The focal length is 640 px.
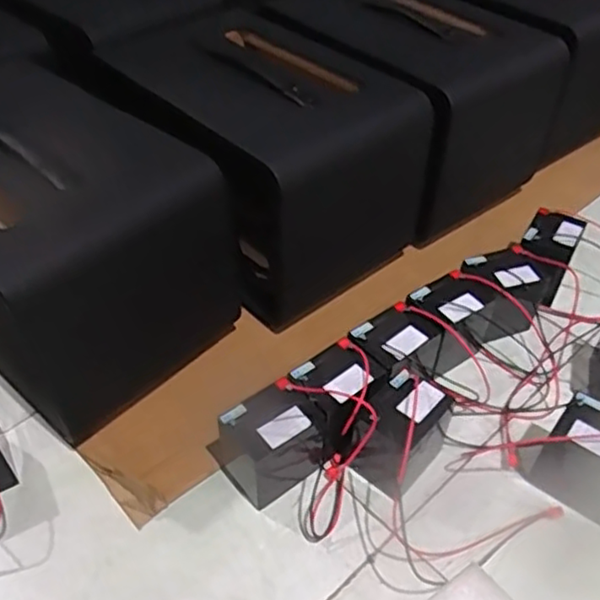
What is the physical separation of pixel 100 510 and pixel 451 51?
0.755m

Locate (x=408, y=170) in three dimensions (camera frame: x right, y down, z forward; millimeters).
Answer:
(142, -171, 845)

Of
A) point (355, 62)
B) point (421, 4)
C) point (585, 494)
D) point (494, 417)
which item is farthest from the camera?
point (421, 4)

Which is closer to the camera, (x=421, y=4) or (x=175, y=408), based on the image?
(x=175, y=408)

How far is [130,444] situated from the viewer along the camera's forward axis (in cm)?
74.2

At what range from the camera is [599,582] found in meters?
0.628

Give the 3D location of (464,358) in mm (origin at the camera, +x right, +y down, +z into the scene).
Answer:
(216, 76, 836)

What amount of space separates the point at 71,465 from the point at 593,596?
56.4 centimetres

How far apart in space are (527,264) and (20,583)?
0.696 metres

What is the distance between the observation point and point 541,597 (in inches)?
24.35

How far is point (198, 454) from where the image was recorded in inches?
28.85

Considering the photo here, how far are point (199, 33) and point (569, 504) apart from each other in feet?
2.601

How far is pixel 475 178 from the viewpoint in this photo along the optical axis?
3.197ft

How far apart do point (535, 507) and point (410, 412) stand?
18.5cm

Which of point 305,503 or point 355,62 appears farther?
point 355,62

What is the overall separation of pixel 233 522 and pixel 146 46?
0.698m

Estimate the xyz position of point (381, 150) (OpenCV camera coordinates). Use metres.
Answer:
(0.100, -0.184, 0.790)

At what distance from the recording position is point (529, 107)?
0.961m

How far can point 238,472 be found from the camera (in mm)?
710

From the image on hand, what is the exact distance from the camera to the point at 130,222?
2.169 feet

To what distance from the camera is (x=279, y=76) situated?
2.702 ft

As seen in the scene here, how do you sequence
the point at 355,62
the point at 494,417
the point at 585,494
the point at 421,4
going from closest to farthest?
the point at 585,494, the point at 494,417, the point at 355,62, the point at 421,4
